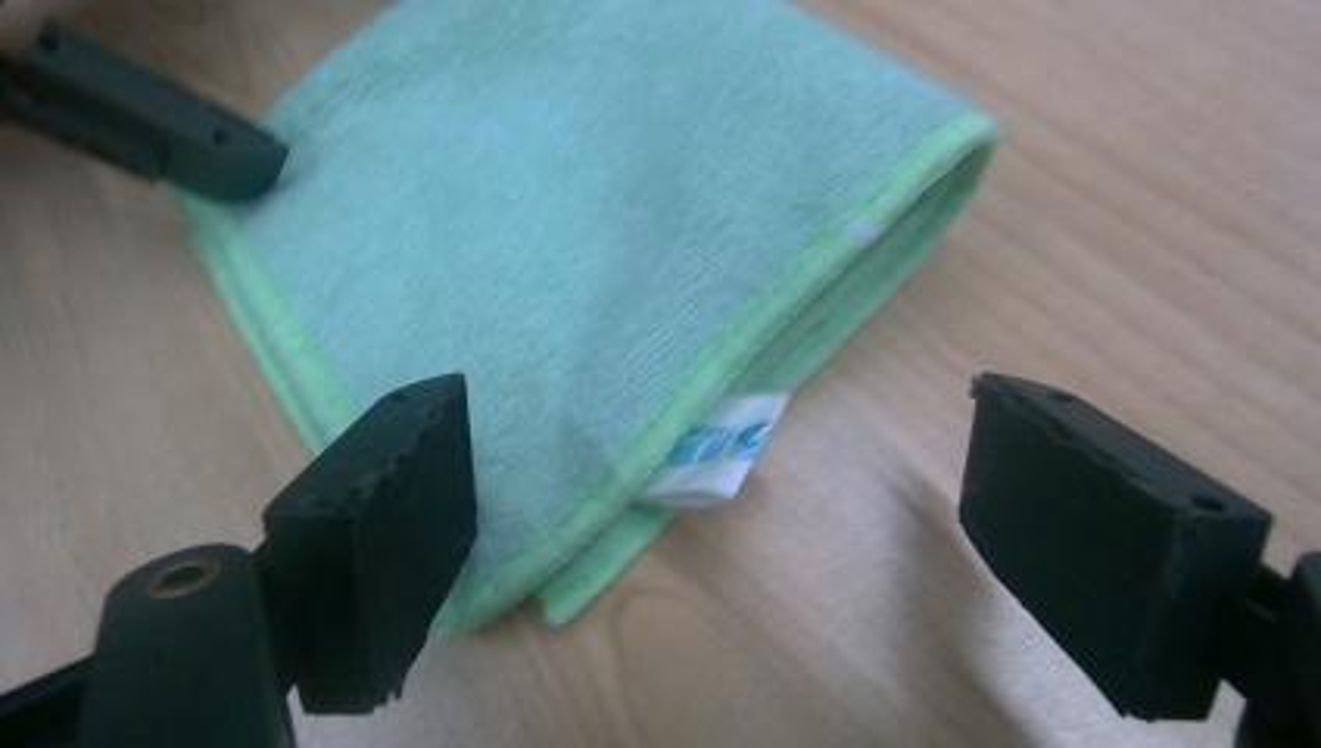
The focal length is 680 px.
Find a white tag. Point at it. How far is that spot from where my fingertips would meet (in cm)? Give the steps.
Where the fingertips would meet: at (712, 413), depth ~ 11.2 cm
White tag: at (699, 475), depth ~ 10.9 cm
Forward = object depth - fingertip depth = 10.9 - 11.2 = -0.3 cm
Right of the fingertips ~ -0.2 cm
Down from the fingertips ~ 1.0 cm
Straight-line distance = sqrt(forward**2 + right**2 + down**2) = sqrt((-0.3)**2 + (-0.2)**2 + 1.0**2) = 1.1 cm
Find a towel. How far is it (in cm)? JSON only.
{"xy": [612, 197], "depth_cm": 10.9}
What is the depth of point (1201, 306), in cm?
12.4
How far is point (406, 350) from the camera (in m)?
0.107
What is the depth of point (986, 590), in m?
0.107
